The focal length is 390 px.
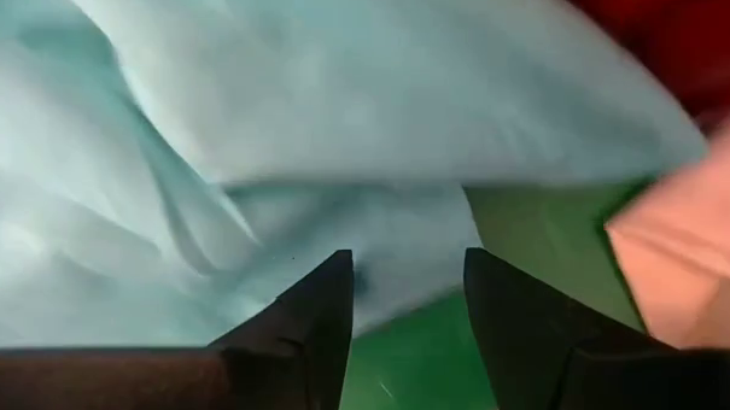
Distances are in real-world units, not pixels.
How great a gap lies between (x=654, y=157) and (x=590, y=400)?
0.310 feet

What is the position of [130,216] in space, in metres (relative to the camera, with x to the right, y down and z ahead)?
(-0.077, 0.004, 0.129)

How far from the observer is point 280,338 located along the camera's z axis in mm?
61

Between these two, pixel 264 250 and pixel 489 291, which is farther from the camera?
pixel 264 250

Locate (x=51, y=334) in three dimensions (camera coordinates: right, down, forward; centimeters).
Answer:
(-10.6, 4.4, 13.2)

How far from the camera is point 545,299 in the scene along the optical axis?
73 millimetres

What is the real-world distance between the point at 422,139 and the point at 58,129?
4.70 inches

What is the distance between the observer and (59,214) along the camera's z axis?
0.13m

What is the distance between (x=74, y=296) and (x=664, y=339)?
0.20m

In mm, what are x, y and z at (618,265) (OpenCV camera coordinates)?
(87, 21, 132)

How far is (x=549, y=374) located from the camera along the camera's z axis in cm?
6.7

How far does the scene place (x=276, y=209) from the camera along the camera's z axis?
0.13 m

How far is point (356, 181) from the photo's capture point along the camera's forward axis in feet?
0.42

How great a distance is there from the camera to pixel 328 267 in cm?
9.1

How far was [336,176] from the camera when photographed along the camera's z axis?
0.13m

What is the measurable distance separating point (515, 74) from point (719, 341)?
0.11 m

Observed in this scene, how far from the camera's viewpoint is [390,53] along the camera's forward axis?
0.403 feet

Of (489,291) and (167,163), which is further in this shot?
(167,163)

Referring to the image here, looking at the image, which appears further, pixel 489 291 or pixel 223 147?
pixel 223 147

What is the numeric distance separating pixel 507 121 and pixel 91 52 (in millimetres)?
139

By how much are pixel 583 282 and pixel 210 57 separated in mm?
145
